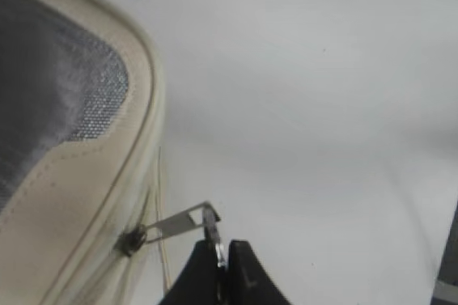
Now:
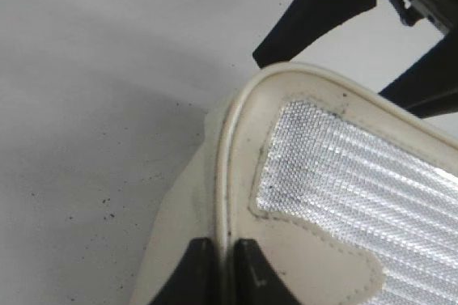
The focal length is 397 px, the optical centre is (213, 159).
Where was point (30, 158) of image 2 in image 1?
out of view
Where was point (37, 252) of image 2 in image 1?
out of view
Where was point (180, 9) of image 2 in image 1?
out of view
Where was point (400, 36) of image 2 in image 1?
out of view
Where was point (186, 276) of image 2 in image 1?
on the gripper
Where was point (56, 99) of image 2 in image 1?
out of view
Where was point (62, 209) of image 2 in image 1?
out of view
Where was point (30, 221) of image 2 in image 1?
out of view
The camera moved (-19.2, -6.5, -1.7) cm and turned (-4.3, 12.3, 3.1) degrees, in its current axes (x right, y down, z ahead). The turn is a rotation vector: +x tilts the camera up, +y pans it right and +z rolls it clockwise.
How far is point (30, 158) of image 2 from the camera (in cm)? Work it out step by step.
Match in image 1: out of view, so can't triangulate
Estimated depth ≈ 25.6 cm
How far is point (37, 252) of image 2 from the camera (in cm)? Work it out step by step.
Match in image 1: out of view, so can't triangulate
Estimated depth ≈ 24.0 cm
